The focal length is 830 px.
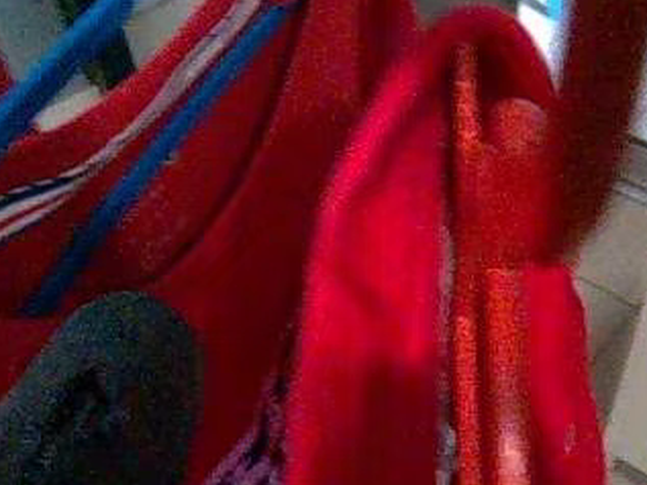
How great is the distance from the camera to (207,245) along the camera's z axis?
21.9cm

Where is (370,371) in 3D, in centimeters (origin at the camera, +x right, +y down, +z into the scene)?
(0.8, 2.1, 13.7)

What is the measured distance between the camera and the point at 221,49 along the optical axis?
0.22 meters

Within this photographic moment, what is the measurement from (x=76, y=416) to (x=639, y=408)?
0.80m

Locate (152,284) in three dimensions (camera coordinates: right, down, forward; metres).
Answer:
(-0.043, 0.010, 0.212)

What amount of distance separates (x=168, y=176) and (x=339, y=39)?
2.41 inches

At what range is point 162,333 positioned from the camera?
0.09 m

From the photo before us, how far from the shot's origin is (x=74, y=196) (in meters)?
0.20

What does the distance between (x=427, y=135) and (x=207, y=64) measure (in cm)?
7.8

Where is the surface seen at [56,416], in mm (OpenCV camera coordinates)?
(-23, 15, 75)

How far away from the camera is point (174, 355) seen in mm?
93

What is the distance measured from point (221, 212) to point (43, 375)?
145 millimetres

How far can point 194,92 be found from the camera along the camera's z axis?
215mm

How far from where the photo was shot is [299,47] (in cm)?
22.4

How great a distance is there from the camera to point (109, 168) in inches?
7.98

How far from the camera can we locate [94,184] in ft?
0.66
